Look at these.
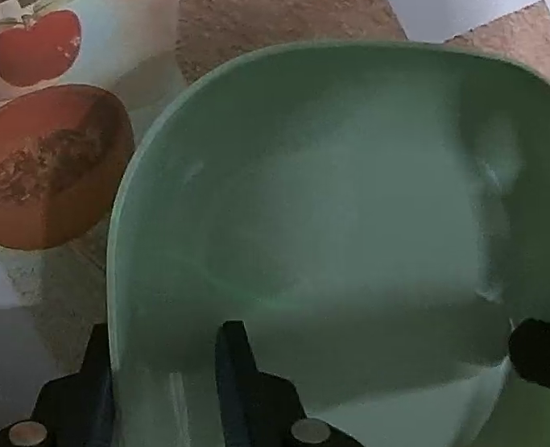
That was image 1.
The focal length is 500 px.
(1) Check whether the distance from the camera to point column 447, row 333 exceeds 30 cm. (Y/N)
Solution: N
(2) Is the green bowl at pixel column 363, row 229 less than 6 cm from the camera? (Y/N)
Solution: N
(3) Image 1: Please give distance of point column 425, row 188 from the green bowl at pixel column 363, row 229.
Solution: About 2.0 cm, straight-line.
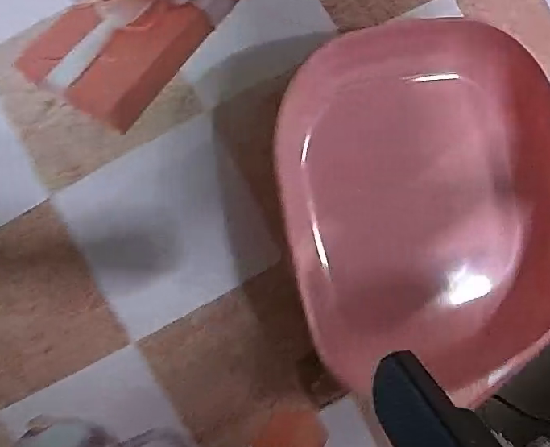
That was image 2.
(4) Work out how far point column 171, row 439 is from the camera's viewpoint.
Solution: The depth is 17.8 cm.
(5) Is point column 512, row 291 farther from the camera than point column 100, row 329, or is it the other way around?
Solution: Point column 512, row 291 lies farther out.
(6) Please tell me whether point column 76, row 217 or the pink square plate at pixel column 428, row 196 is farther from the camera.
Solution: The pink square plate at pixel column 428, row 196 is deeper.
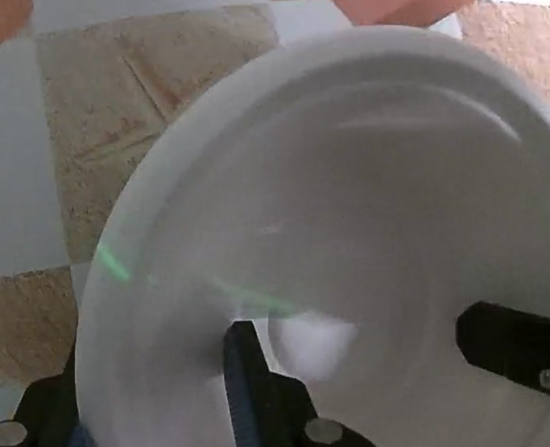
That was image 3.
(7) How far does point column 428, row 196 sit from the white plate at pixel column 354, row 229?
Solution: About 2.2 cm.
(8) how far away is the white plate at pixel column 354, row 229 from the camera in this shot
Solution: Depth: 13.3 cm.
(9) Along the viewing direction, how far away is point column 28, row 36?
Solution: Point column 28, row 36 sits about 11.1 cm away.
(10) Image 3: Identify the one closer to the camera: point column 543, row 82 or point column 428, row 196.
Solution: Point column 428, row 196.
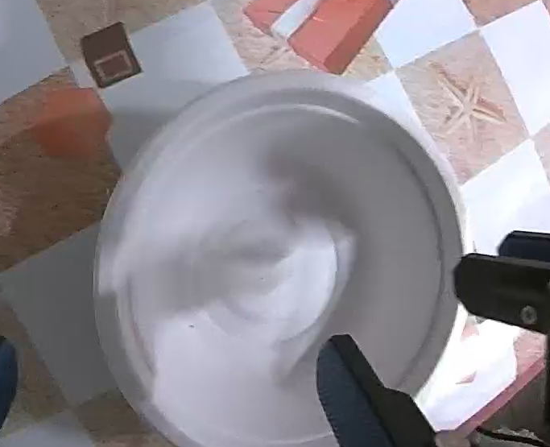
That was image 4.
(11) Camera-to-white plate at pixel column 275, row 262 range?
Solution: Estimated at 19.2 cm.
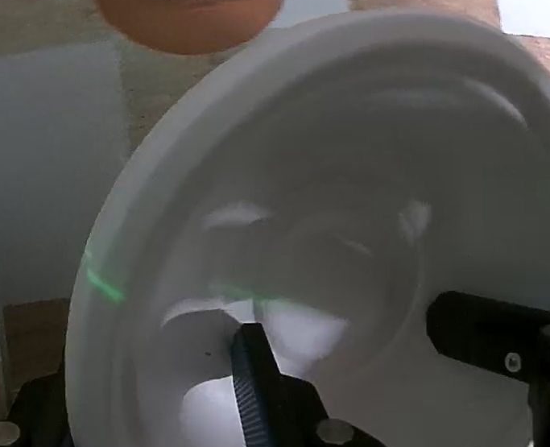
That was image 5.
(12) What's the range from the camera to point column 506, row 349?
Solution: Its depth is about 11.3 cm.
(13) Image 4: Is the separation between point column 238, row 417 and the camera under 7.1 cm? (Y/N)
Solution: N
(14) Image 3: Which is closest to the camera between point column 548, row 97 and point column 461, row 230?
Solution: Point column 461, row 230, I think.
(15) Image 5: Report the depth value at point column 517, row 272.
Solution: I'd estimate 12.6 cm.
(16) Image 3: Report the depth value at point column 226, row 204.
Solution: It's 11.5 cm away.
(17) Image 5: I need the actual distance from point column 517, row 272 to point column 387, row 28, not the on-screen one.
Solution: It's about 8.3 cm.
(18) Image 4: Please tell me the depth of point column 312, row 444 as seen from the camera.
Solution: 15.9 cm.
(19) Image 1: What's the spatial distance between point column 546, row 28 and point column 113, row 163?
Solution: Close to 13.0 cm.
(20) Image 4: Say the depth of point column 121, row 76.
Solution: Close to 18.4 cm.
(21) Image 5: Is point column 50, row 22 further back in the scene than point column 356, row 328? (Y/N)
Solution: N
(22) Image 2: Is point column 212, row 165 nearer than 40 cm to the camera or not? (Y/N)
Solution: Y
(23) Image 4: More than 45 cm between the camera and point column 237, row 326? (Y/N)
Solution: N
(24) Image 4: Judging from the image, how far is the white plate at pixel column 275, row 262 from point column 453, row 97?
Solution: It's about 12.0 cm.
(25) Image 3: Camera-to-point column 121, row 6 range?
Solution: Depth: 11.7 cm.
